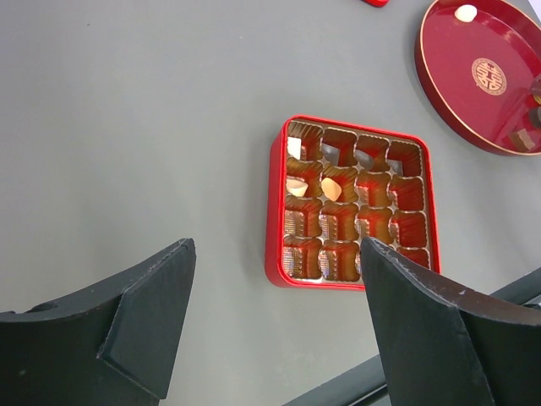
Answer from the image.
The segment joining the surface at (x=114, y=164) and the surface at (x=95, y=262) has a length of 0.104 meters.
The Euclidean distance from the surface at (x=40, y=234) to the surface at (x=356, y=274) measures 0.325 meters.
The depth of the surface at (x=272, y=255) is 0.339 meters.
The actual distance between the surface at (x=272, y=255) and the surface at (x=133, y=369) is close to 0.255 meters.
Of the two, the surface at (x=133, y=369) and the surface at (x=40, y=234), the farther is the surface at (x=40, y=234).
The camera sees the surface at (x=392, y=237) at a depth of 0.399 meters.
